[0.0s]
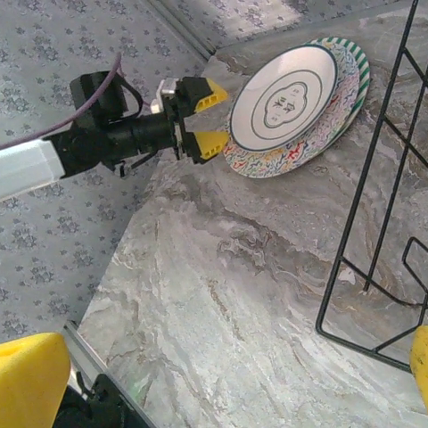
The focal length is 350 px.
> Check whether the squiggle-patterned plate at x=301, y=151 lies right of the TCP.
Yes
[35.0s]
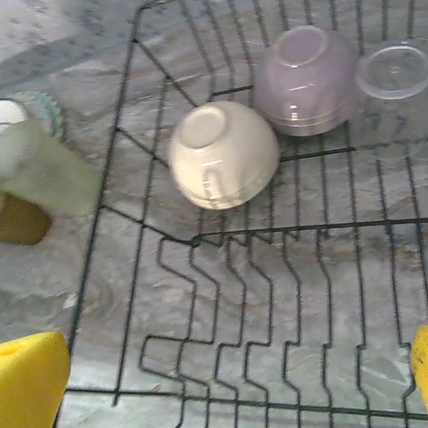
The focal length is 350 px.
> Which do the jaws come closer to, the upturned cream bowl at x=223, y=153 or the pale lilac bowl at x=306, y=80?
The upturned cream bowl
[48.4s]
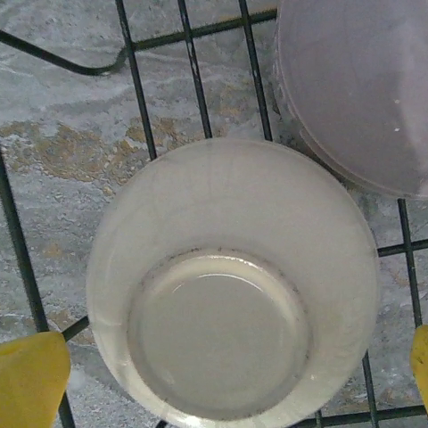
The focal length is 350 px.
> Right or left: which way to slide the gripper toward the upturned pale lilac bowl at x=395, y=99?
Right
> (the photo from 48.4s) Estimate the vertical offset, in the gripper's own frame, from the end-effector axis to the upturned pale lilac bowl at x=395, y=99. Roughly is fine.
6 centimetres up
